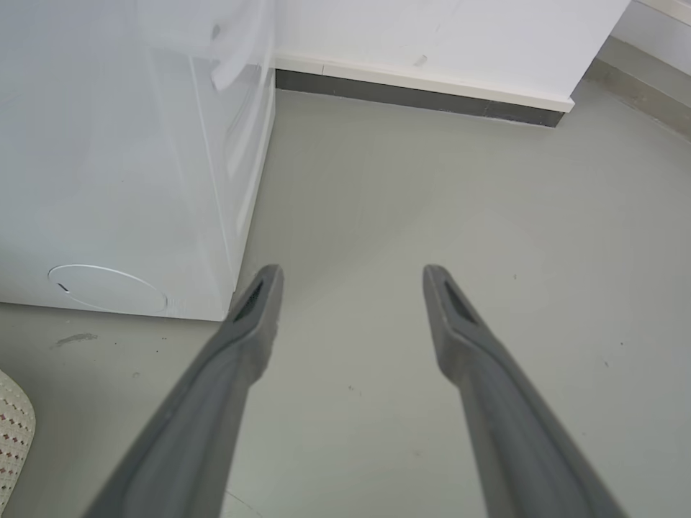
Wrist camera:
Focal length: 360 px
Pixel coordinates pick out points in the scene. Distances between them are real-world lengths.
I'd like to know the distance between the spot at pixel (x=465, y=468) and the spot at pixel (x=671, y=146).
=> Around 1042 mm, point to point.
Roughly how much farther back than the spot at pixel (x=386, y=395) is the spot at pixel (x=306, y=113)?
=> The spot at pixel (x=306, y=113) is 329 mm farther back.
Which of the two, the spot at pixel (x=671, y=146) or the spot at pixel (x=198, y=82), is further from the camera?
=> That's the spot at pixel (x=671, y=146).
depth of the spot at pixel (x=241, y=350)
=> I'd say 81 mm.
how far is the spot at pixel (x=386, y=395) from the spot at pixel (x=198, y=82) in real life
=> That's roughly 385 mm.
